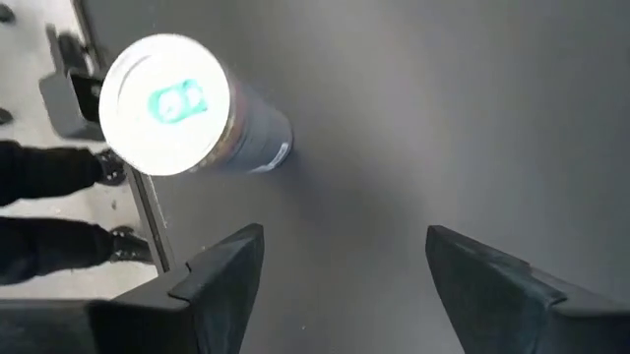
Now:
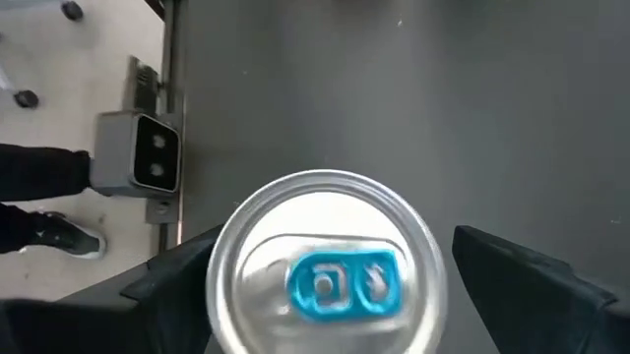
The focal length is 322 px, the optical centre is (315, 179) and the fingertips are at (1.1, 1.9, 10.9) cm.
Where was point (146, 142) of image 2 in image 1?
[84, 93]
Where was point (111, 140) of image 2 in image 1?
[57, 98]
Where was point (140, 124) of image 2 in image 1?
[73, 79]
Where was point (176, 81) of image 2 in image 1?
[98, 39]
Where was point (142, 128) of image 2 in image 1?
[77, 82]
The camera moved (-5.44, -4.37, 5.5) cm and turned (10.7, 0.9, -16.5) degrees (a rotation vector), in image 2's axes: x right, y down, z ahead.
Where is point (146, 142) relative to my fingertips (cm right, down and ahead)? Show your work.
Same point in image 1: (84, 93)
Lens distortion: small
Corrected for the turn = (84, 93) rotated by (-10.7, -0.9, 16.5) degrees = (112, 94)
Shift in y = 94 - 142 = -48 px
Pixels from centre = 94 - 179 = -85 px
Depth = (focal length × move down - pixels from centre × move ahead) / shift = (322 × (-4.37) - (-85) × 5.5) / (-48) = (-1407.14 - (-467.5)) / (-48) = -939.64 / (-48) = 19.6 cm
Right of the camera = (x - centre x) × depth / focal length = (146 - 315) × 19.6 / 322 = -10.3 cm
Down from the camera = (y - centre y) × depth / focal length = (142 - 179) × 19.6 / 322 = -2.3 cm
Offset = (right, down, depth) - fingertips = (-10.3, -2.3, 19.6) - (1.1, 1.9, 10.9) = (-11.4, -4.2, 8.7) cm
Would the fingertips close on that exact spot? no
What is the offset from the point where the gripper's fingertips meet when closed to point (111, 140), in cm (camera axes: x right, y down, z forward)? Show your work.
Same point in image 1: (57, 98)
Lens distortion: small
Corrected for the turn = (57, 98) rotated by (-10.7, -0.9, 16.5) degrees = (86, 91)
Shift in y = 91 - 140 = -49 px
Pixels from centre = 91 - 179 = -88 px
Depth = (focal length × move down - pixels from centre × move ahead) / shift = (322 × (-4.37) - (-88) × 5.5) / (-49) = (-1407.14 - (-484)) / (-49) = -923.14 / (-49) = 18.8 cm
Right of the camera = (x - centre x) × depth / focal length = (111 - 315) × 18.8 / 322 = -11.9 cm
Down from the camera = (y - centre y) × depth / focal length = (140 - 179) × 18.8 / 322 = -2.3 cm
Offset = (right, down, depth) - fingertips = (-11.9, -2.3, 18.8) - (1.1, 1.9, 10.9) = (-13.0, -4.2, 7.9) cm
Would the fingertips close on that exact spot? no
